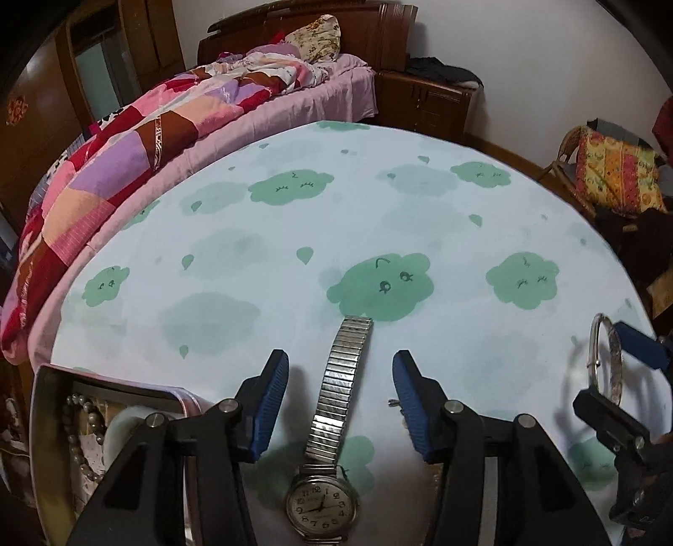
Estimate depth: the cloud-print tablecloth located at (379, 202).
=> 7.5in
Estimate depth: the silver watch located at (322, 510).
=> 3.5in
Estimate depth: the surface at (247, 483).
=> 3.9in
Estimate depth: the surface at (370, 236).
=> 6.9in
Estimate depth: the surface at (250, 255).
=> 6.7in
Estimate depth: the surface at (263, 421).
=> 3.0in
